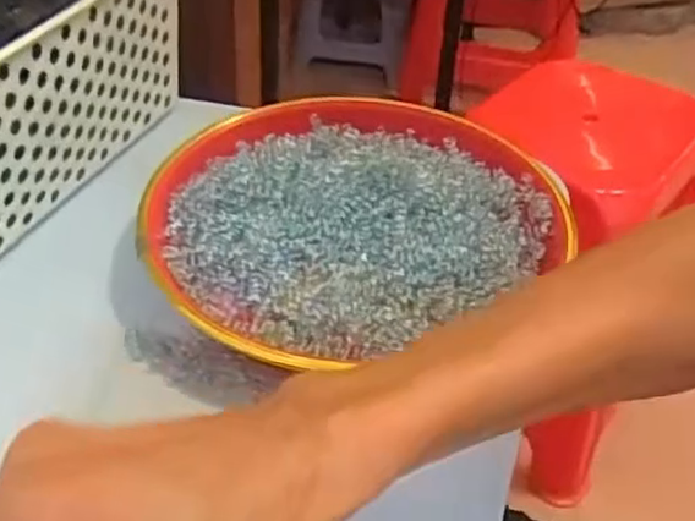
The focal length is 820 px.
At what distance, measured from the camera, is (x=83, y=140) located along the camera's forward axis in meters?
0.447

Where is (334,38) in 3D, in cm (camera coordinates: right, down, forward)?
(-3.2, -55.4, 204.5)

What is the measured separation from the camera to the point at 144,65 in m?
0.482

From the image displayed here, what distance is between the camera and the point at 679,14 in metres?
2.407

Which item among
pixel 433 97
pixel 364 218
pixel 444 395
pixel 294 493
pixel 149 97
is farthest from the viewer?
pixel 433 97

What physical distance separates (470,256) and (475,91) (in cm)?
167.7

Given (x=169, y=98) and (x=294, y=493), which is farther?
(x=169, y=98)

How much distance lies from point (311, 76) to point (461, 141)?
5.664ft

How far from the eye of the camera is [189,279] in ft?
1.322

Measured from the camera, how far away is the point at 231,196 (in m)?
0.424

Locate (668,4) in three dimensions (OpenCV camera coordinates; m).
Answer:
(0.923, -0.737, 2.382)

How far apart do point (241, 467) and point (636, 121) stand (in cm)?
98.5

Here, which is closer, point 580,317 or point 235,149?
point 580,317

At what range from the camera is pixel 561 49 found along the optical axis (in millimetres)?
1856

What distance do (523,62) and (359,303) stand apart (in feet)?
5.445

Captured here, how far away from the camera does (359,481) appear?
233mm

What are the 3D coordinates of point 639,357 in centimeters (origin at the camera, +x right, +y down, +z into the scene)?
(9.6, 3.2, 27.2)

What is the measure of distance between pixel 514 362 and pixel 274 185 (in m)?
0.206

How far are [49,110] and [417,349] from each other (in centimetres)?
23.9

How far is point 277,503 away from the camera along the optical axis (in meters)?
0.220

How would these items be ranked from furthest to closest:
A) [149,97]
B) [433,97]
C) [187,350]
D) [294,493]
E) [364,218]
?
[433,97] → [149,97] → [364,218] → [187,350] → [294,493]

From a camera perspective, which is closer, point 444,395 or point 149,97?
point 444,395

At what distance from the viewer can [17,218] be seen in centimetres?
41.9
